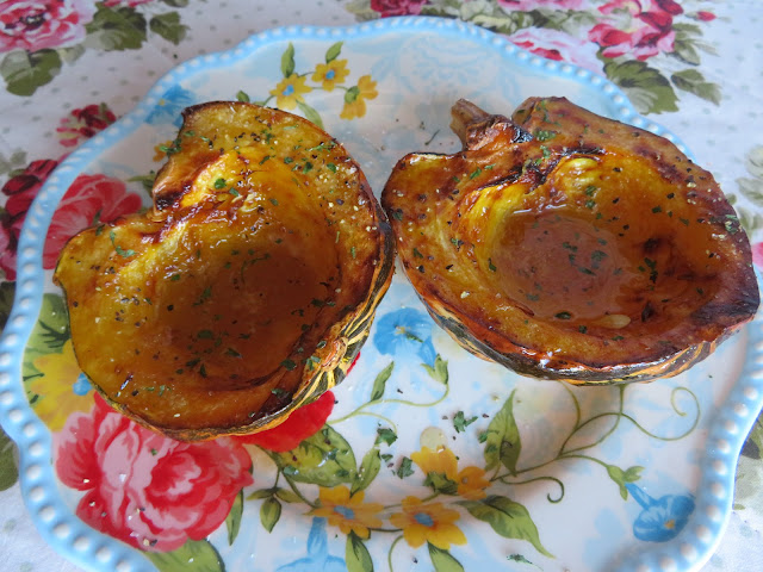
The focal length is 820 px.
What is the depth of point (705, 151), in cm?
33.2
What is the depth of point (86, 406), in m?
0.262
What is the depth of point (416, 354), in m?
0.283
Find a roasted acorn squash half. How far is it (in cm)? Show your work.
Pixel: (571, 244)
Opposite edges: (385, 187), (757, 305)
Size in the image = sqrt((757 - 385)^2 + (305 - 187)^2) = 390 px
True size ≈ 12.5 cm
Depth = focal length * true size / size in the image = 820 * 12.5 / 390 = 26.3 cm
